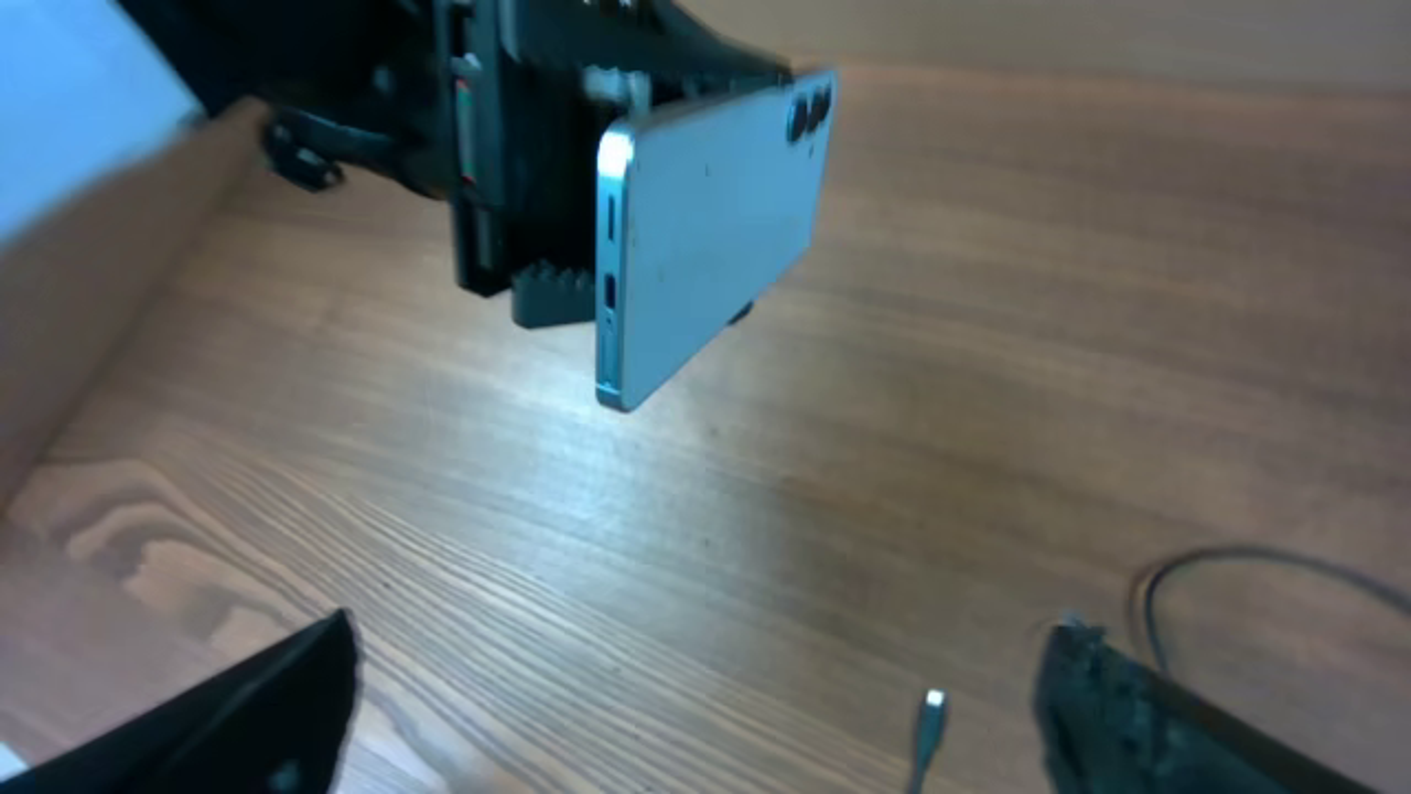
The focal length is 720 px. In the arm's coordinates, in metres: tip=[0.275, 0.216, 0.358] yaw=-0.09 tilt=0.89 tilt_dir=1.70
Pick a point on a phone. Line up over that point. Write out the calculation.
Phone: at (708, 164)
Going straight down, the gripper lands at: (863, 710)
Error right in the image ≈ -0.008 m
Error up in the image ≈ 0.123 m
Image right, in the arm's axes = (cos(yaw), sin(yaw)) = (cos(-0.09), sin(-0.09)) = (0.996, -0.090)
Image up, in the arm's axes = (-sin(yaw), cos(yaw)) = (0.090, 0.996)
Move = error right × image right + error up × image up = -0.008 × (0.996, -0.090) + 0.123 × (0.090, 0.996) = (0.003, 0.123) m
Goal = tip + move = (0.275, 0.216) + (0.003, 0.123) = (0.278, 0.339) m
Length of the move = √(0.003² + 0.123²) = 0.123 m
Lined up before moving (within 0.02 m)? 0.123 ≥ 0.02, so no
